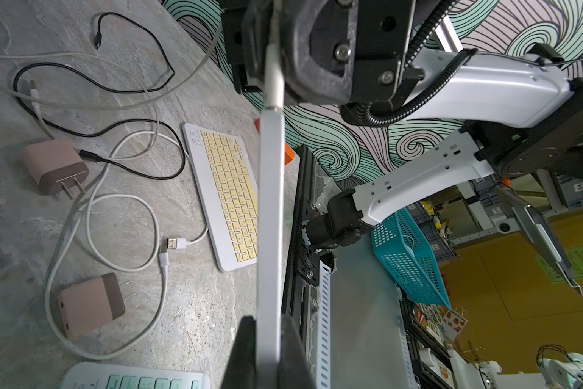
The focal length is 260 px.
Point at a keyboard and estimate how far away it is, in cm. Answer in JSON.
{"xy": [221, 165], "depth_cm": 46.5}
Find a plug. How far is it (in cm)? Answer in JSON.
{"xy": [57, 167], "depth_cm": 25.8}
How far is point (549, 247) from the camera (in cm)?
54.5
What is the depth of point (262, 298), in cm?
7.6
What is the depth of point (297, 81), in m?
0.084
